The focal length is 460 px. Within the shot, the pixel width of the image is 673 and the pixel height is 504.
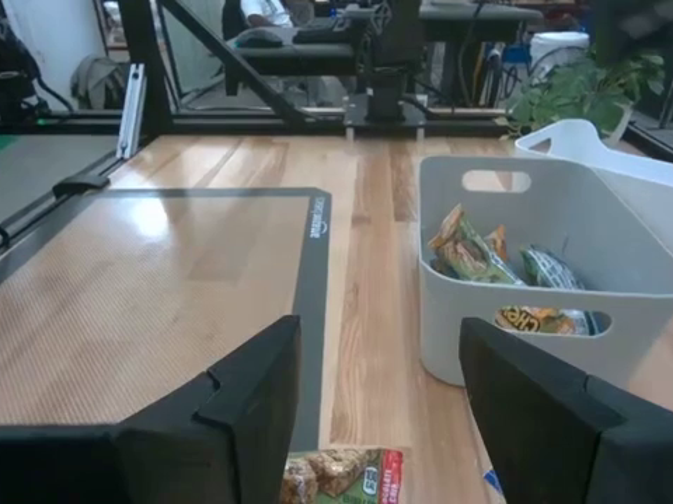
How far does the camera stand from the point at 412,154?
65.0 centimetres

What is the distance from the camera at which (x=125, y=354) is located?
301 mm

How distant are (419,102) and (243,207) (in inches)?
14.73

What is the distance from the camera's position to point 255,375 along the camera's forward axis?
0.072 meters

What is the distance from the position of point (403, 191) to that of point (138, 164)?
1.183ft

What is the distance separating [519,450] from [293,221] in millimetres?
404

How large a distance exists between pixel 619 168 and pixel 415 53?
32.5 cm

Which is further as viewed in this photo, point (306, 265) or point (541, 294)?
point (306, 265)

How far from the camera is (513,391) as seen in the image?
79mm

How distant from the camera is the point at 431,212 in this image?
1.358 feet

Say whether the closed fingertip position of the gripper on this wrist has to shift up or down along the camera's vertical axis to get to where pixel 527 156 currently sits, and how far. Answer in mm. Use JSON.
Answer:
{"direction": "up", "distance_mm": 106}

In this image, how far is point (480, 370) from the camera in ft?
0.306

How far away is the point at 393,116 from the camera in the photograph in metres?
0.713

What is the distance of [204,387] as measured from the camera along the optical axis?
0.224 feet

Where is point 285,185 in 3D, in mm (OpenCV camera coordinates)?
(-62, -81, 554)

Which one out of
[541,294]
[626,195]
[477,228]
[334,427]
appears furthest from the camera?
[477,228]

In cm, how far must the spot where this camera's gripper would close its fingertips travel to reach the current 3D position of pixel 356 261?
29.6

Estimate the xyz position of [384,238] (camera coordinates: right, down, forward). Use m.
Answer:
(0.047, -0.013, 0.440)

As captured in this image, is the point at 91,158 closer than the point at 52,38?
Yes

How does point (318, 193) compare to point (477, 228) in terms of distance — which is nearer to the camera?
point (477, 228)

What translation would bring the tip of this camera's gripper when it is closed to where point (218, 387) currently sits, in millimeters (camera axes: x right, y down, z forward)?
(-29, 1, -41)

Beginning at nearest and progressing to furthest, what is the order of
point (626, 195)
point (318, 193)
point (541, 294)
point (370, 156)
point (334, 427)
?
point (541, 294)
point (334, 427)
point (626, 195)
point (318, 193)
point (370, 156)

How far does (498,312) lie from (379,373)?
86 mm

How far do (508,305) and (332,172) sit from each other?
0.393m

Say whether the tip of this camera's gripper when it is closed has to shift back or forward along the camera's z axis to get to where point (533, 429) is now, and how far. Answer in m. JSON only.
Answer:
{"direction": "back", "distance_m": 0.036}

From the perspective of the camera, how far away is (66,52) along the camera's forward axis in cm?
326.5

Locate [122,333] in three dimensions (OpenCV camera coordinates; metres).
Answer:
(-0.150, 0.058, 0.319)
